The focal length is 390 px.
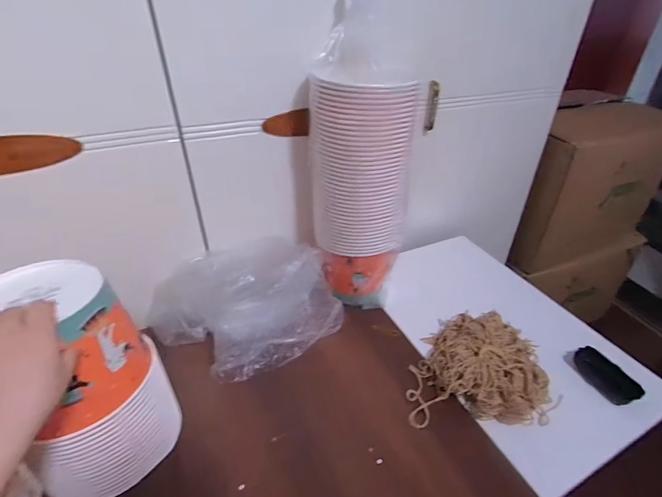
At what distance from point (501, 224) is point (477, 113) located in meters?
0.388

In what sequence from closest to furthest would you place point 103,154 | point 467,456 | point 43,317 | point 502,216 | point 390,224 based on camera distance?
point 43,317, point 467,456, point 390,224, point 103,154, point 502,216

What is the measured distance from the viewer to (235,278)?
0.694 meters

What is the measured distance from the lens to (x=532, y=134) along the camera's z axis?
1055mm

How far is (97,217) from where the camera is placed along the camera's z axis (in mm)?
843

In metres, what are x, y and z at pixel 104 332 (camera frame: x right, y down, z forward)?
(-0.242, 0.091, 0.446)

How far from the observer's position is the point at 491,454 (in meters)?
0.532

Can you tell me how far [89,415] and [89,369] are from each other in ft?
0.189

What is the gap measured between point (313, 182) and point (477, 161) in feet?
2.599

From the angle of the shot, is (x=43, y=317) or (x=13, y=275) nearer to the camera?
(x=43, y=317)

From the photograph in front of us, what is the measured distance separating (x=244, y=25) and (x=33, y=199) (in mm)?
521

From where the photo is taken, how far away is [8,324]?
1.202 ft

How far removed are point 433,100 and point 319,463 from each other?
0.691 m

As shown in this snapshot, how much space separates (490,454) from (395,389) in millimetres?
168

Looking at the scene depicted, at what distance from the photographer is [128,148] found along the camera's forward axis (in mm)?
842

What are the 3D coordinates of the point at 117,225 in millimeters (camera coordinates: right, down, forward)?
(-445, -48, 869)

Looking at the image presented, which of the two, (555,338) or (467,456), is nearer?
(467,456)

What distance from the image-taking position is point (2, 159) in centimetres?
59.7

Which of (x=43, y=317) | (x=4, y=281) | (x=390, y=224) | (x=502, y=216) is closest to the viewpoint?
(x=43, y=317)

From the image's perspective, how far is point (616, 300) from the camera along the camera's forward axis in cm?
219.2

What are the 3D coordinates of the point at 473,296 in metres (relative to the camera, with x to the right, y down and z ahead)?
(0.407, 0.135, 1.059)

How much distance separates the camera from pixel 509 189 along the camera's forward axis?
1.207 metres

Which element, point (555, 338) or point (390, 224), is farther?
point (555, 338)
